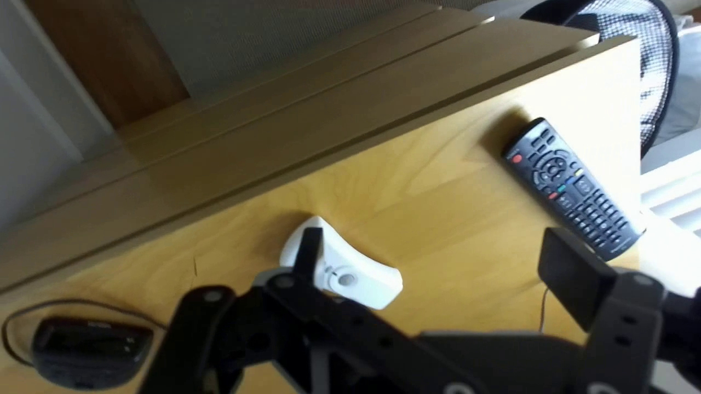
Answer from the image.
**Question:** Work out how far the spot at pixel <206, 46> is from the camera's viewpoint. In centimeters, please. Format: JSON
**Answer:** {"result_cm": 98.5}

**Question:** What's the depth to the spot at pixel <67, 364>? In centimeters, please. Format: JSON
**Answer:** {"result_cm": 38.0}

**Question:** More than 120 cm between the camera and the spot at pixel <7, 84>? Format: JSON
**Answer:** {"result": false}

**Question:** Report the depth value at the spot at pixel <373, 255>. In centimeters, please. Format: JSON
**Answer:** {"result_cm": 42.1}

**Question:** Estimate the distance from the camera to the spot at pixel <184, 364>. In centimeters, please. Format: JSON
**Answer:** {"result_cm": 8.4}

